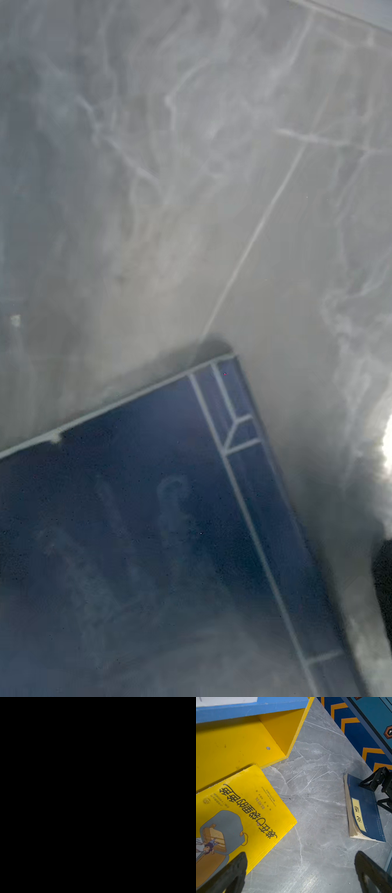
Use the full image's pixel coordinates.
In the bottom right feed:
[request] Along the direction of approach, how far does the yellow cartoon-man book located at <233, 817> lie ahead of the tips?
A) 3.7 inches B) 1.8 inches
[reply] A)
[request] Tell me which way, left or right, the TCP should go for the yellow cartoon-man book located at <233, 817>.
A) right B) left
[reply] B)
